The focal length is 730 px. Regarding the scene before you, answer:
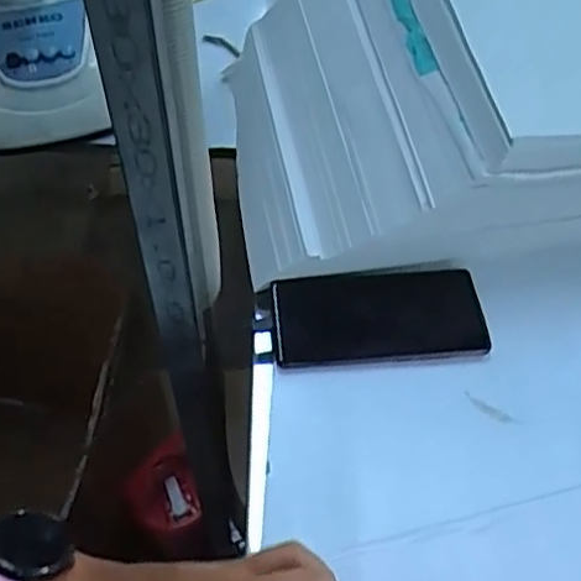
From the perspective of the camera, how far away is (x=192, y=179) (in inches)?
17.83

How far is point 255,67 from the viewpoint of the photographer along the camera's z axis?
73.3 cm

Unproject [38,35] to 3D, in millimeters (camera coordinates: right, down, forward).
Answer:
(-248, -252, 694)

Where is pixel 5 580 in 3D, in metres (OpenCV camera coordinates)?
(-0.143, 0.145, 0.375)

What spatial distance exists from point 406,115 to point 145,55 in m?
0.277

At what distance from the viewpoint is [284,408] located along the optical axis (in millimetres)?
536

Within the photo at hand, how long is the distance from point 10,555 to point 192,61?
0.278 metres

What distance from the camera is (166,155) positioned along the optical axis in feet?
1.302

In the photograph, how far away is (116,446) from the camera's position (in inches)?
39.69

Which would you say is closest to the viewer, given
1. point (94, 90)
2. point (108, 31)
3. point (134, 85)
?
point (108, 31)

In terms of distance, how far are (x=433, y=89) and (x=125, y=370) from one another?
59.2 centimetres

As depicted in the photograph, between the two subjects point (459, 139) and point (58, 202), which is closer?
point (459, 139)

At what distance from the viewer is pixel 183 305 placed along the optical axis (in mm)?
507

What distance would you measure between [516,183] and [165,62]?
26.9 centimetres

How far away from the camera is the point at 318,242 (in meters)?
0.559

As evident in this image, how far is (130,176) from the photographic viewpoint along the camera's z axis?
413 millimetres

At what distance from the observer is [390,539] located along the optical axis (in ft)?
1.616

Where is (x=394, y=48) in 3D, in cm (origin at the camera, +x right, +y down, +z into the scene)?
(8.6, -19.9, 58.8)

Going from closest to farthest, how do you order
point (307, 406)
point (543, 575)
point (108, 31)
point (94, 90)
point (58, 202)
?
point (108, 31) → point (543, 575) → point (307, 406) → point (94, 90) → point (58, 202)

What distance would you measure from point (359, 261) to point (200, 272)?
0.406 feet

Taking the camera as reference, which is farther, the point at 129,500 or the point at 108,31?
the point at 129,500

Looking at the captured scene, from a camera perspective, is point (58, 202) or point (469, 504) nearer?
point (469, 504)

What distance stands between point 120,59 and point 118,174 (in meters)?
1.207
